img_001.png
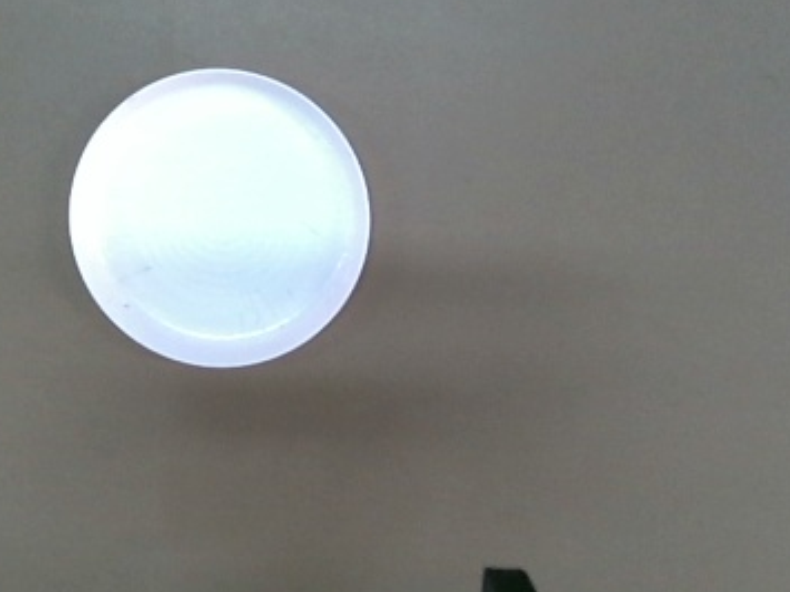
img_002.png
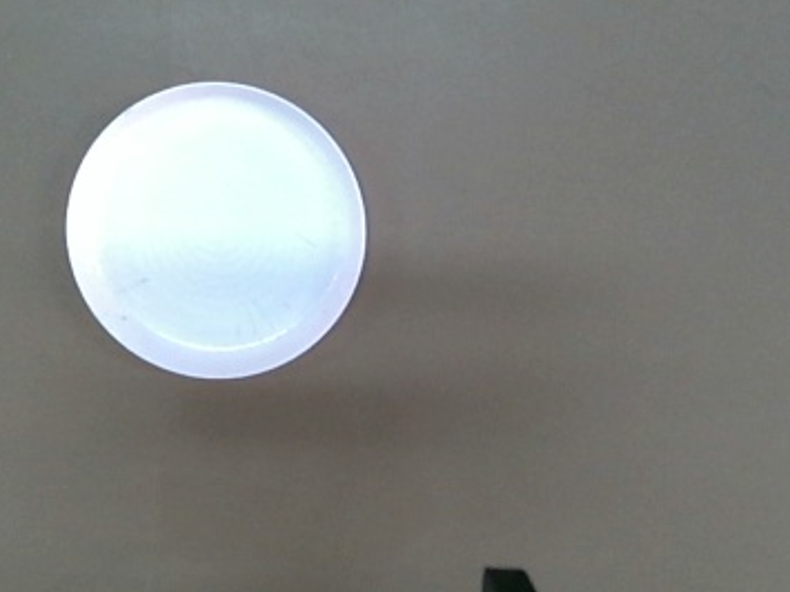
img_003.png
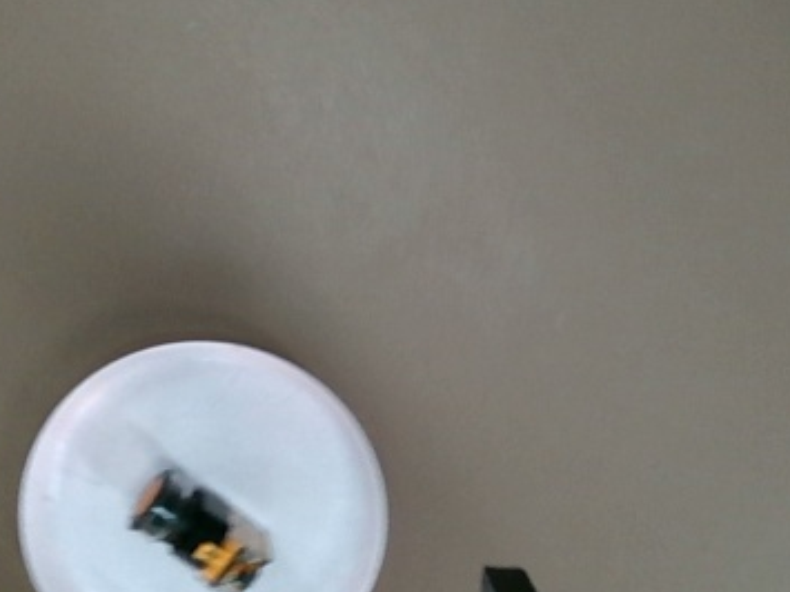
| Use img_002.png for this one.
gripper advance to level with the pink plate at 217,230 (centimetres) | 39.0 |
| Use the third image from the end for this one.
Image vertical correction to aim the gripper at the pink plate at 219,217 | up |
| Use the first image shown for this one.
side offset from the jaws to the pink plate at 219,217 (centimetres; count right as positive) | -3.2 |
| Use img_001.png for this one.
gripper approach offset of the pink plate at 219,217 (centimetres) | 38.8 |
